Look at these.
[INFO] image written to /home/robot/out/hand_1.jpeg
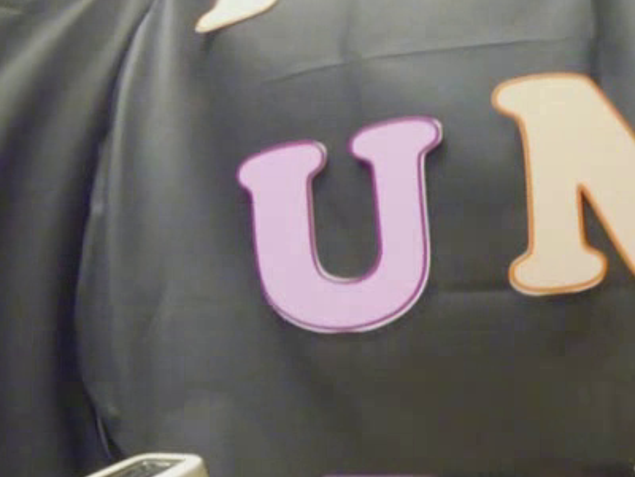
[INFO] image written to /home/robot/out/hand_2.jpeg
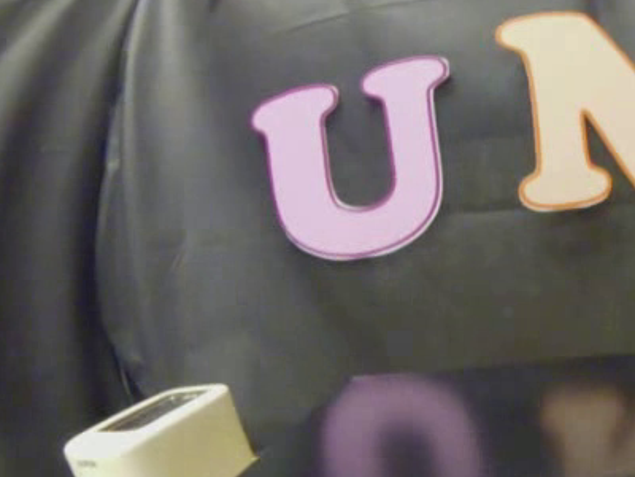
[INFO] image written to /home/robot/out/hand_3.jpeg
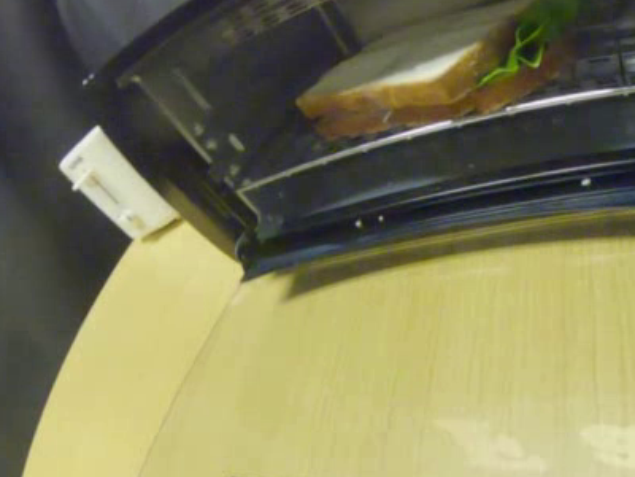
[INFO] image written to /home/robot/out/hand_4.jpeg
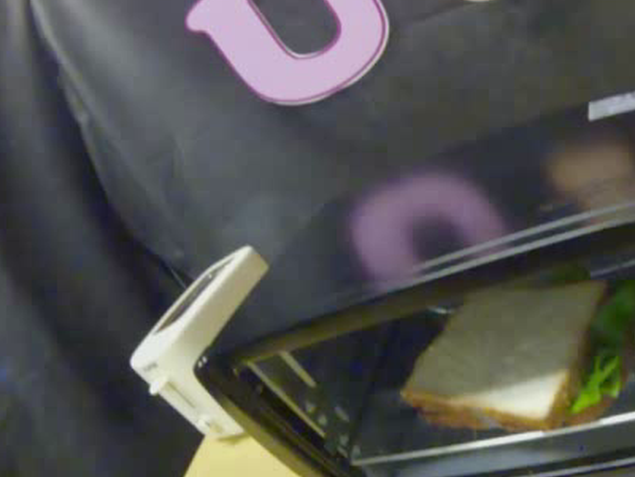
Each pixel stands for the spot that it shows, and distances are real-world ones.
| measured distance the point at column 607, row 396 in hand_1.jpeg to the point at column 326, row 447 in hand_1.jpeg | 40.9 cm |
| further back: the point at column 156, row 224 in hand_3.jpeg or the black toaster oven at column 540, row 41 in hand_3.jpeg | the point at column 156, row 224 in hand_3.jpeg |
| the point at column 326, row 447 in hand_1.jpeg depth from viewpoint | 70.4 cm |
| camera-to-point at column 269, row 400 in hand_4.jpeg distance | 29.5 cm |
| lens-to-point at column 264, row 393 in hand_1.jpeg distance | 75.3 cm |
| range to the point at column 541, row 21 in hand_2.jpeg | 62.2 cm |
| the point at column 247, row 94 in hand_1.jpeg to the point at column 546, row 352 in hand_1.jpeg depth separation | 25.8 cm |
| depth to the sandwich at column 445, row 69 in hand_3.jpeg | 20.8 cm |
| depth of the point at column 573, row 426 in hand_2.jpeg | 19.9 cm |
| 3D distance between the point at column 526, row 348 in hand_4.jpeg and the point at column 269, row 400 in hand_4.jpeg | 15.3 cm |
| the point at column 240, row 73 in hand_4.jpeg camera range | 80.8 cm |
